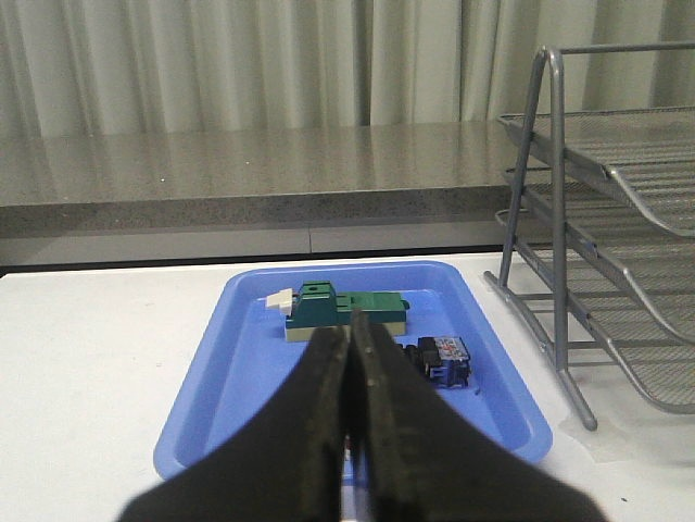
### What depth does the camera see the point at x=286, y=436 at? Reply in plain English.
That's 7.5 centimetres.

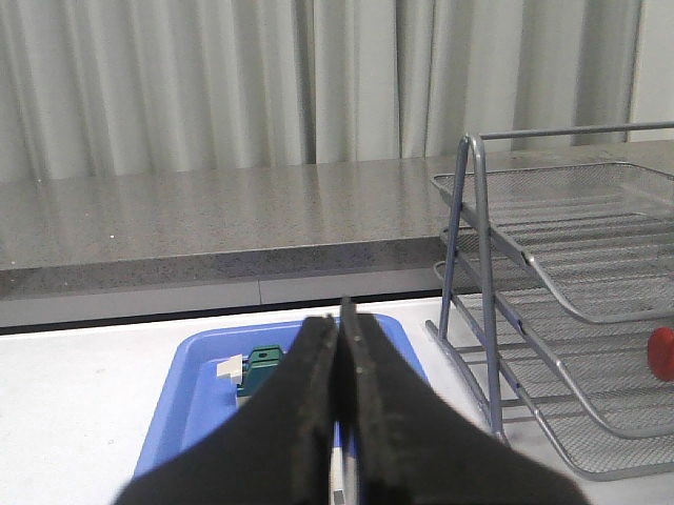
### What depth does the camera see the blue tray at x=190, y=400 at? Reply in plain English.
That's 54.0 centimetres.

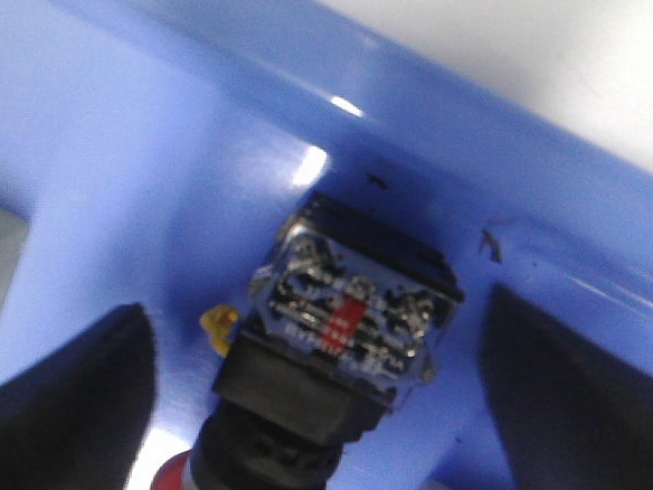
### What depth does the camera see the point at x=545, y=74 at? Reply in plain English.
That's 11.4 centimetres.

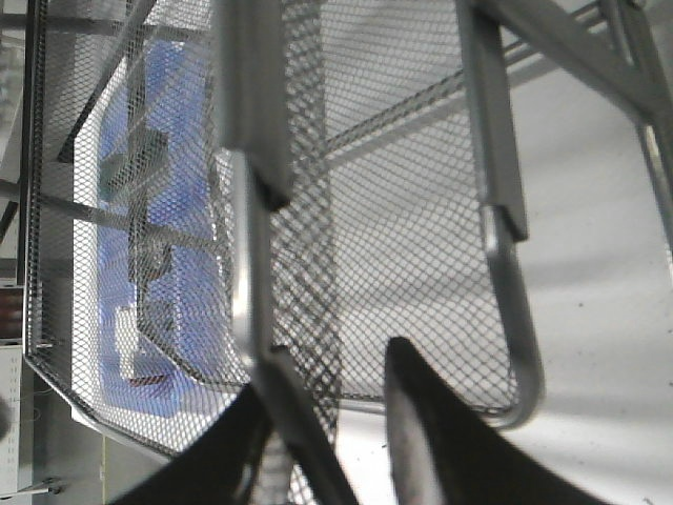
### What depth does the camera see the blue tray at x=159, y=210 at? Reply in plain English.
That's 26.6 centimetres.

